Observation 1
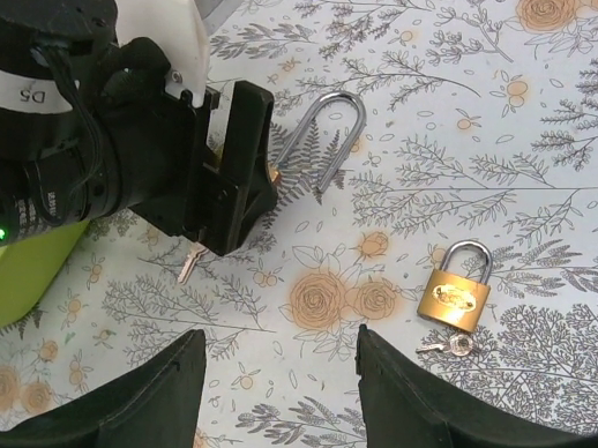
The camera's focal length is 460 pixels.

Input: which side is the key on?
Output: left
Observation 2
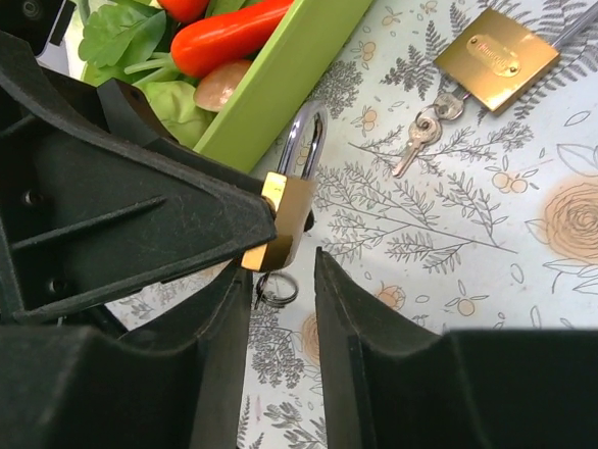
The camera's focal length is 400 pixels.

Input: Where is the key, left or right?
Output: right
